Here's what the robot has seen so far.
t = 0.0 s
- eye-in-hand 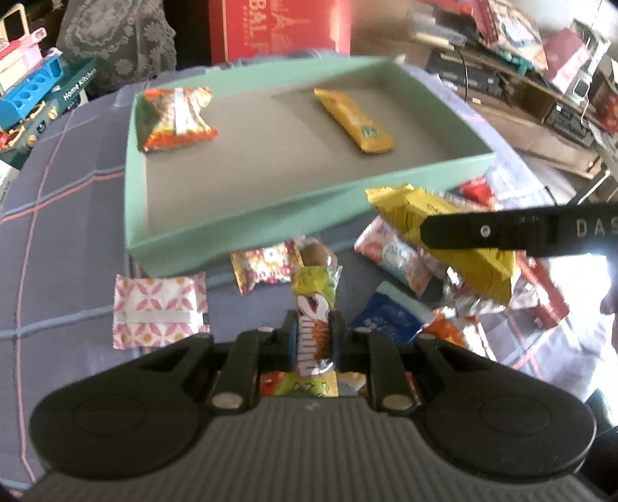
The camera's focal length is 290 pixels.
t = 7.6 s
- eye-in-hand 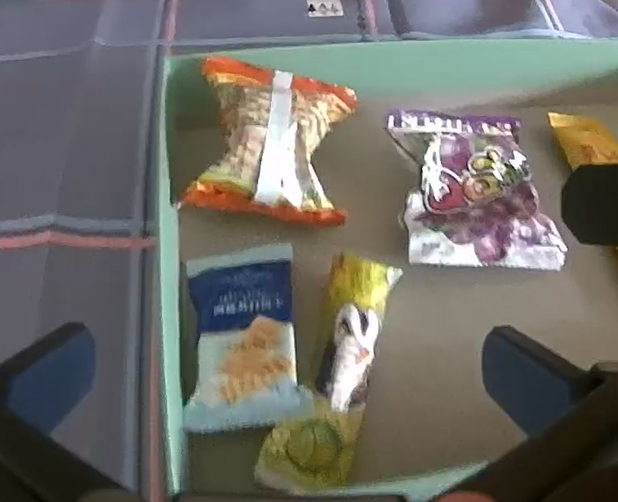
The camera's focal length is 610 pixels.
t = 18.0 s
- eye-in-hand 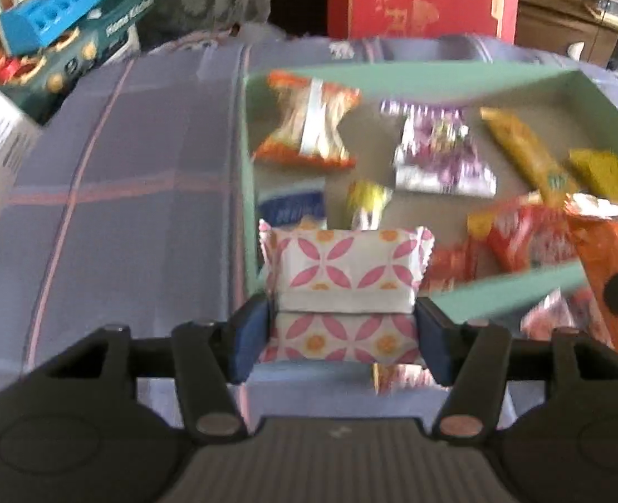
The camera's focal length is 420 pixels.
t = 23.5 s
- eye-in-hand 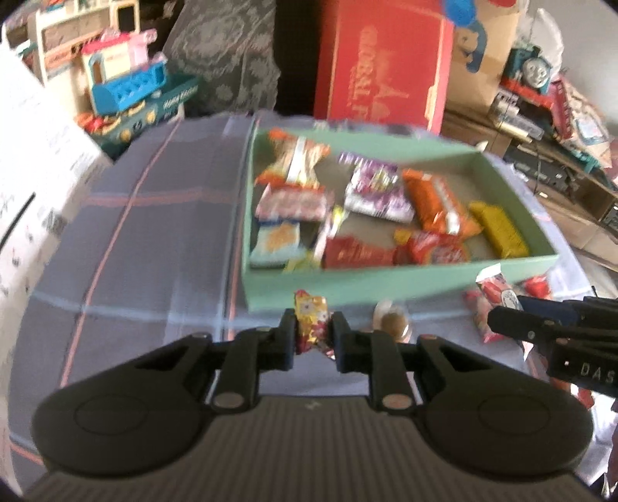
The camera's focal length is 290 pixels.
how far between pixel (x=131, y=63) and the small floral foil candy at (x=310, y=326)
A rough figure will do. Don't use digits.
Ninety-eight centimetres
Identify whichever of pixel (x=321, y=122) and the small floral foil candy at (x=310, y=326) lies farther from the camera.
Pixel (x=321, y=122)
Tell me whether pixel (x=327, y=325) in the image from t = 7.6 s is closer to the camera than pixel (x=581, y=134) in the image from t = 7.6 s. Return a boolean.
True
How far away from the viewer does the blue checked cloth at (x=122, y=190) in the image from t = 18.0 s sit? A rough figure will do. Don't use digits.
Thirty-four centimetres
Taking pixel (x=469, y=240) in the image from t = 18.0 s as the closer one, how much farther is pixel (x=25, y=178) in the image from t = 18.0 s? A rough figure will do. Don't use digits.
Six centimetres
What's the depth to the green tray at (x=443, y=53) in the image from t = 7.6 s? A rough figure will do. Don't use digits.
Thirty-four centimetres
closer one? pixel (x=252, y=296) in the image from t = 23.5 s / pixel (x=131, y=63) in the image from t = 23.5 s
Pixel (x=252, y=296) in the image from t = 23.5 s
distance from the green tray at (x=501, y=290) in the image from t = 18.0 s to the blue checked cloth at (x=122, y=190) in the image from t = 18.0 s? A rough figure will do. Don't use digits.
Thirty-one centimetres
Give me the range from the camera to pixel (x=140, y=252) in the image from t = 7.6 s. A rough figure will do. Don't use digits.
Thirty-one centimetres
